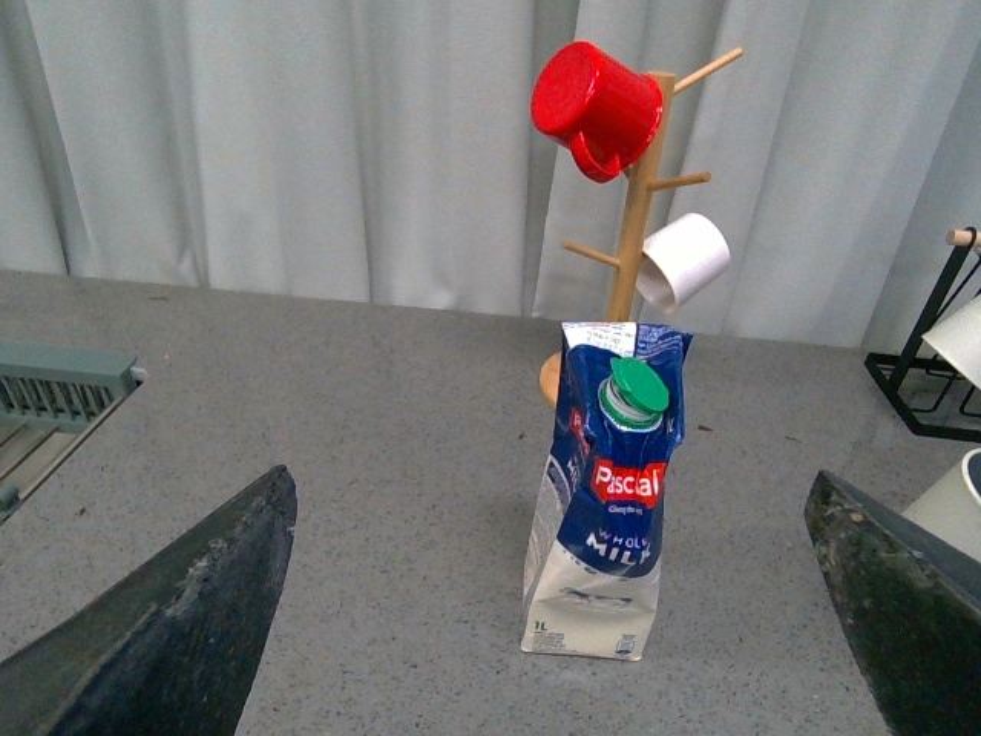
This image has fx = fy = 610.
To grasp the cup at (593, 106), what opening width is needed? -> ~94 millimeters
camera to the cup at (593, 106) distance pls -> ~407 millimeters
